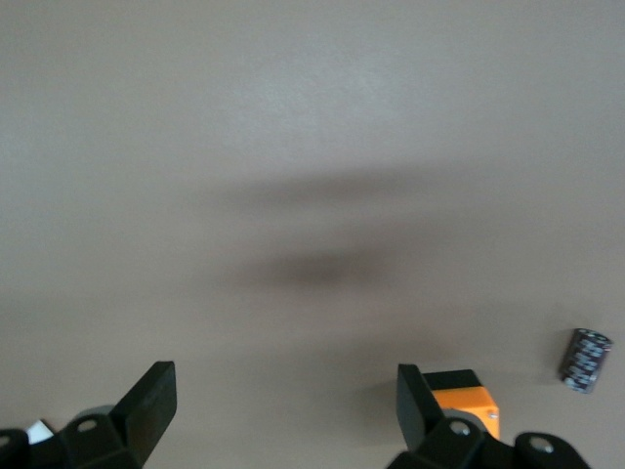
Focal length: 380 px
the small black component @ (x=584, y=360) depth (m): 0.394
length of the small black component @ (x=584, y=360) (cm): 6.6
